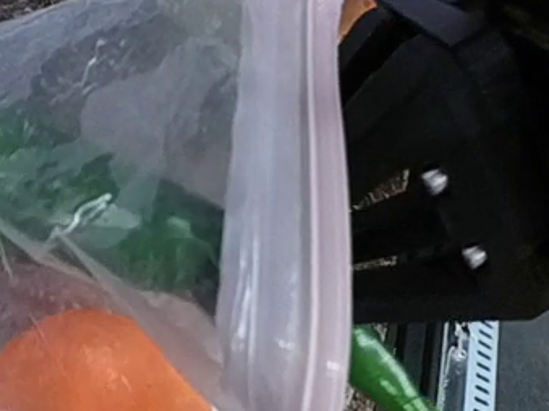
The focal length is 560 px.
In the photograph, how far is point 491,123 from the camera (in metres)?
0.091

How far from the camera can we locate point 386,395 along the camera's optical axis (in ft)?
0.481

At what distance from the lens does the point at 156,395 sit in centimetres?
16.0

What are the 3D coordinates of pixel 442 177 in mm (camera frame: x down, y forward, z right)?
(-5, 101, 32)

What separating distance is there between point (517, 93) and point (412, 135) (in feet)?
0.067

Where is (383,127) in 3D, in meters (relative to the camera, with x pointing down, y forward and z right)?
(-0.014, 0.097, 0.019)

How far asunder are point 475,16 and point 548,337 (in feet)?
1.700

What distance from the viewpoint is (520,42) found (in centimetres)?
8.9

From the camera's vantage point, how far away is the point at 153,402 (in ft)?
0.526

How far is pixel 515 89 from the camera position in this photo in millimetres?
90

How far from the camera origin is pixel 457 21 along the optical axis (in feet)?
0.319

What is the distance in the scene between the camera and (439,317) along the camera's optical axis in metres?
0.126

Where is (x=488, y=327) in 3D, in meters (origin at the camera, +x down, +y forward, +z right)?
(0.113, 0.470, 0.192)

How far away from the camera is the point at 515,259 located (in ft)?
0.352
